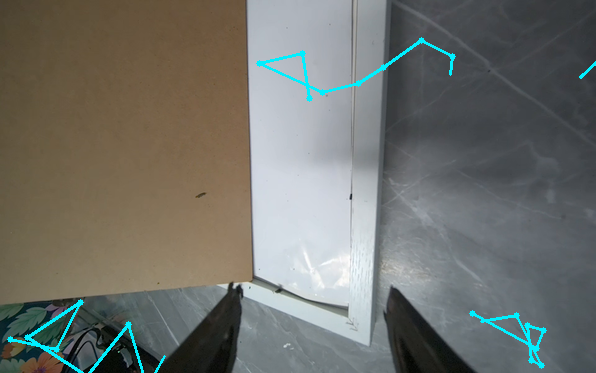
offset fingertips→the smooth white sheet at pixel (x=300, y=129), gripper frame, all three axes left 0.8 centimetres, up 4.1 centimetres, forward 12.6 centimetres
